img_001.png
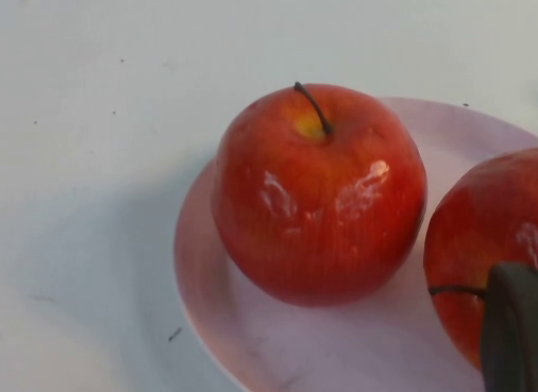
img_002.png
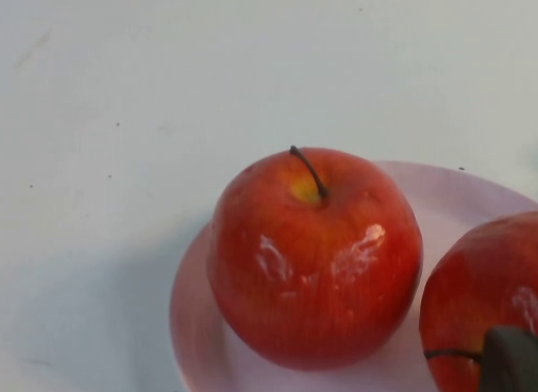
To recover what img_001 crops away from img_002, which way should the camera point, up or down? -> up
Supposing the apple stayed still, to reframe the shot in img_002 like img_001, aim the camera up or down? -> down
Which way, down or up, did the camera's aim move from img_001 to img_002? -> up
